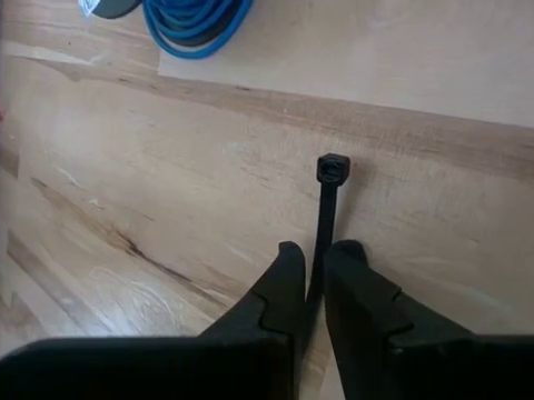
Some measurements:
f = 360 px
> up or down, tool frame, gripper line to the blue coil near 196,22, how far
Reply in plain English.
68 millimetres up relative to the gripper axis.
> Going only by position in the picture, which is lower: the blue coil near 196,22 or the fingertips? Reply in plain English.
In the picture, the fingertips appear lower than the blue coil near 196,22.
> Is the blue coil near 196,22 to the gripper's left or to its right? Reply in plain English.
My answer: left.
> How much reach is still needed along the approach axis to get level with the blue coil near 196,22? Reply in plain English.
Approx. 26 millimetres.
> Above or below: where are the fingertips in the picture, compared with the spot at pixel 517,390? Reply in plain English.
The fingertips appear above the spot at pixel 517,390 in the picture.
